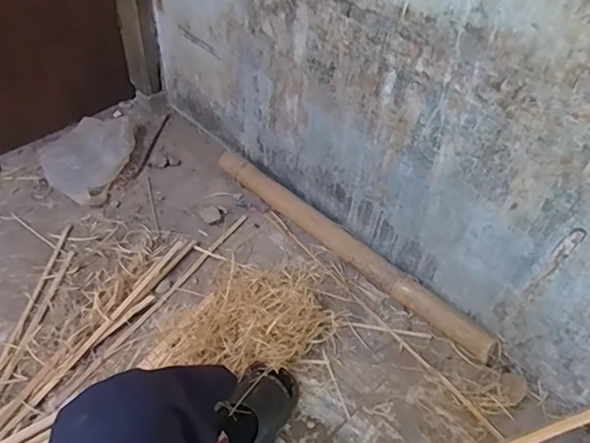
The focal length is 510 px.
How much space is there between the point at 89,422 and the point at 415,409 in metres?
0.763

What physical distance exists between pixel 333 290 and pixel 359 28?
1.908 feet

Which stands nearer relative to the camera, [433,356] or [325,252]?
[433,356]

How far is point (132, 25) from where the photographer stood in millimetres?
1594

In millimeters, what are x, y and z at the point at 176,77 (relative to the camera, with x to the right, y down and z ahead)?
(-383, -467, 1646)

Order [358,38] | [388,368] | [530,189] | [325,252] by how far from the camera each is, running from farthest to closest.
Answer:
[325,252] > [388,368] > [358,38] > [530,189]

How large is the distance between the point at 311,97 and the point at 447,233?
0.439m

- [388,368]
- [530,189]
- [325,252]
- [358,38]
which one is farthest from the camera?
[325,252]

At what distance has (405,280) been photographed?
122.1cm

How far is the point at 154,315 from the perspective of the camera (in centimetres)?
117.0

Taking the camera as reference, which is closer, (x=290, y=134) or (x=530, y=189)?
(x=530, y=189)

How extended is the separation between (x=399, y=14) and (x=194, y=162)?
0.894m

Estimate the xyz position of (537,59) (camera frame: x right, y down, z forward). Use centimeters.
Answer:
(36.7, -24.5, 77.1)

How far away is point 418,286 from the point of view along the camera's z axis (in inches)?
48.11

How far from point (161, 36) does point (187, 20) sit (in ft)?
0.520

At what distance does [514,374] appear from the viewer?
109.5 cm

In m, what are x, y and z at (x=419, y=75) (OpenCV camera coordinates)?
(0.230, -0.270, 0.939)

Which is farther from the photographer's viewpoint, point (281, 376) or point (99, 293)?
point (99, 293)

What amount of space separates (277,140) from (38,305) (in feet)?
2.354

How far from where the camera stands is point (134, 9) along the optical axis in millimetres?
1519

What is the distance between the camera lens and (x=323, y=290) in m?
1.206

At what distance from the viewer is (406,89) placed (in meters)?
0.979

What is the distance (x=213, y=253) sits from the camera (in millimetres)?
1303
